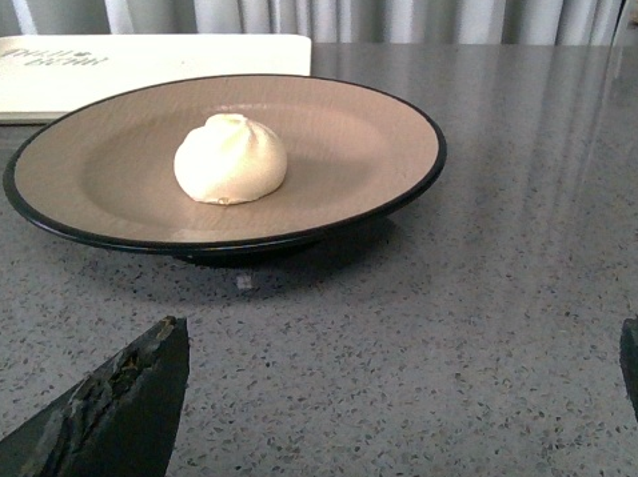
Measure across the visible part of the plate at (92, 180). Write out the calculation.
True size ≈ 21.1 cm
Opposite edges: (11, 202), (439, 129)
Size in pixels = √((439 - 11)² + (202 - 129)²) = 434 px
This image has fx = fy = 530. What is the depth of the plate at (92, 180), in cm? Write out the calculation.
Distance from the camera = focal length · true size / size in pixels = 530 · 21.1 / 434 = 25.8 cm
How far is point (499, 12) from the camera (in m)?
0.692
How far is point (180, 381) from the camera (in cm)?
9.7
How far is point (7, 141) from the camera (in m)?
0.400
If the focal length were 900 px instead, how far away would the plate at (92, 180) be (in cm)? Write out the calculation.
Distance from the camera = focal length · true size / size in pixels = 900 · 21.1 / 434 = 43.8 cm
